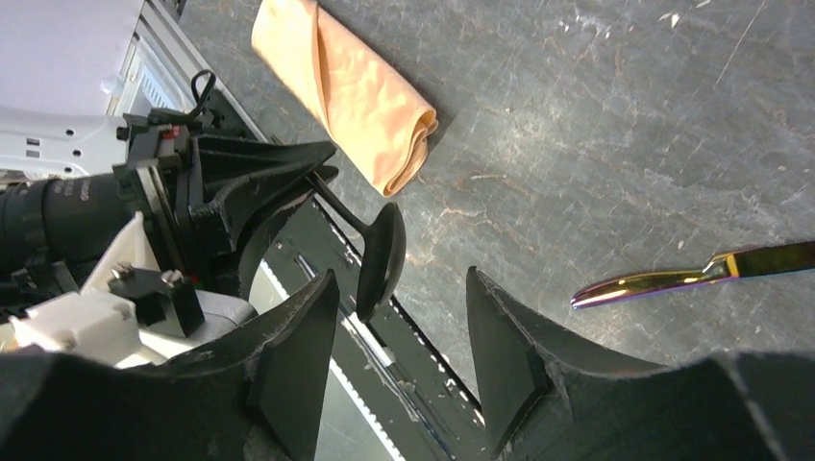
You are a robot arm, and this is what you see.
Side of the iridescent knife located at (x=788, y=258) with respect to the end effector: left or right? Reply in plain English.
For the iridescent knife located at (x=788, y=258), it's right.

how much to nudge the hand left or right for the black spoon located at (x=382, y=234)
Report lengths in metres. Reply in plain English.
That's 0.008 metres left.

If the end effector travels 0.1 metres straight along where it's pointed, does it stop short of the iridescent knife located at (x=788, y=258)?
No.

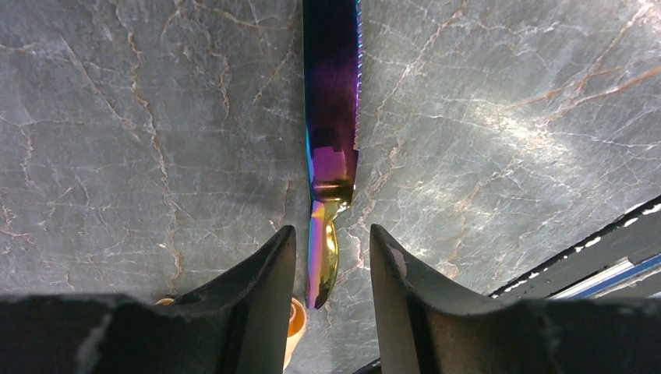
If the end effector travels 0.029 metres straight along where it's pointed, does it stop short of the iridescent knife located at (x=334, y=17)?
No.

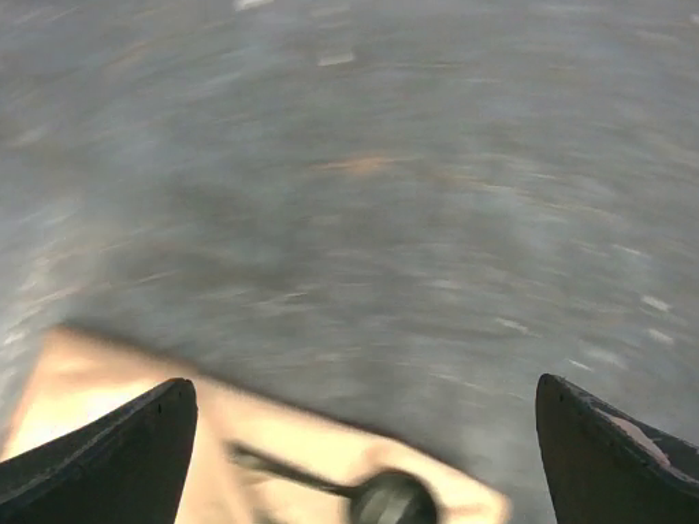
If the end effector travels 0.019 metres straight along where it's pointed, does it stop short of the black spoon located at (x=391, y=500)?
Yes.

